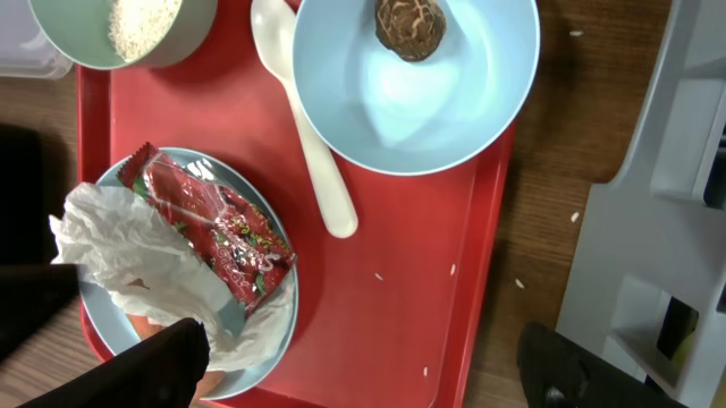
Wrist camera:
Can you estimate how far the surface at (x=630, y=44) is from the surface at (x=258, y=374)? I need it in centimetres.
30.1 centimetres
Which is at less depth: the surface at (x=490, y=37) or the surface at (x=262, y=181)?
The surface at (x=490, y=37)
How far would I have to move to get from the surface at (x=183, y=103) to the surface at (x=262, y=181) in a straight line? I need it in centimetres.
8.2 centimetres
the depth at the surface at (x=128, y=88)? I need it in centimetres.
27.1 centimetres
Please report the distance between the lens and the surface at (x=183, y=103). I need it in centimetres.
26.1 centimetres
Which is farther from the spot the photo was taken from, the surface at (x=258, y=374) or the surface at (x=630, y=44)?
The surface at (x=258, y=374)
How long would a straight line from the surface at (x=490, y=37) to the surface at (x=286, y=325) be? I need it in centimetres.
20.8 centimetres
